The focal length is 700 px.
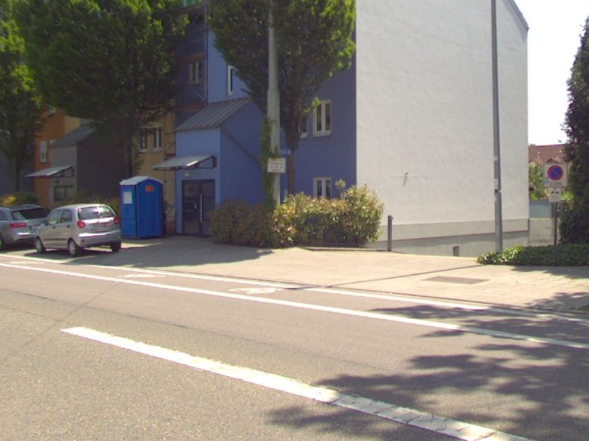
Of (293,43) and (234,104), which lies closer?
(293,43)

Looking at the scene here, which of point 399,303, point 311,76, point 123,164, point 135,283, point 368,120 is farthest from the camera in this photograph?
point 123,164

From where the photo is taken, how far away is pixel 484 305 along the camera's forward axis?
10396 millimetres

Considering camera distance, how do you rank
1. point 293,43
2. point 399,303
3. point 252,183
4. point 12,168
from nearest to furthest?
point 399,303, point 293,43, point 252,183, point 12,168

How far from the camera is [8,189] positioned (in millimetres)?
42824

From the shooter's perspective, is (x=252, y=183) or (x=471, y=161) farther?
(x=471, y=161)

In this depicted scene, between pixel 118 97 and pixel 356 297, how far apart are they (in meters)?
19.0

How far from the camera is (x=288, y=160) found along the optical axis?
22757mm

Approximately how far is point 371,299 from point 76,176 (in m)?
25.5

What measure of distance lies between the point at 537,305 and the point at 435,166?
16.8 meters

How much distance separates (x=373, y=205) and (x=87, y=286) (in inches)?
478

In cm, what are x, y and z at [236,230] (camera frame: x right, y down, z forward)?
(-175, 28, 2211)

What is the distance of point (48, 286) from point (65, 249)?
917 centimetres

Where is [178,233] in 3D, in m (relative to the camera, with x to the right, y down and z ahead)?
(-4.33, 0.44, 27.16)

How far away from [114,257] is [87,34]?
31.0 ft

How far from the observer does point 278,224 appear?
823 inches

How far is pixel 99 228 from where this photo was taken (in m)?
21.9

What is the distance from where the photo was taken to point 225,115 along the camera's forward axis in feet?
85.2

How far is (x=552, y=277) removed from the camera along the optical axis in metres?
12.7

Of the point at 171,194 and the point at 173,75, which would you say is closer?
the point at 173,75

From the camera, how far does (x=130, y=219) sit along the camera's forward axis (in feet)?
86.2

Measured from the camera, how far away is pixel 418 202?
2578 cm

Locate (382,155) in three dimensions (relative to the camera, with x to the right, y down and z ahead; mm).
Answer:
(3134, -2261, 24407)
